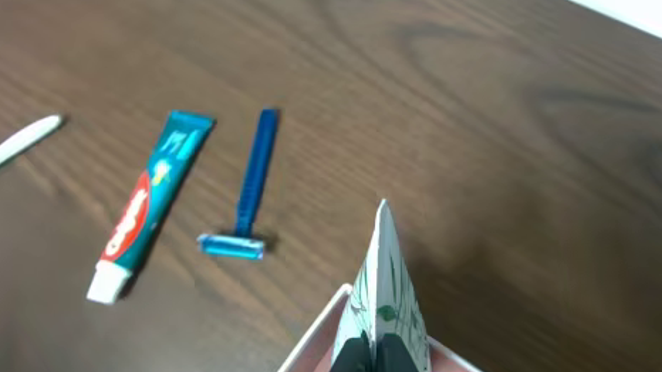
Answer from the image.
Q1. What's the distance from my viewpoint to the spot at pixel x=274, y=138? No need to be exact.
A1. Roughly 0.35 meters.

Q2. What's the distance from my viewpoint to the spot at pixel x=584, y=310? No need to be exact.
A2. Roughly 0.28 meters.

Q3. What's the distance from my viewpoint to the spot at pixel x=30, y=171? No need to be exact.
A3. Roughly 0.37 meters.

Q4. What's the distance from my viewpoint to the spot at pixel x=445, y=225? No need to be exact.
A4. Roughly 0.31 meters.

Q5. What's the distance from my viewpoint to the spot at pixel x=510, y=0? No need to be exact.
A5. Roughly 0.38 meters.

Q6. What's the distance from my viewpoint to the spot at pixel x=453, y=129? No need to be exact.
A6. Roughly 0.34 meters.

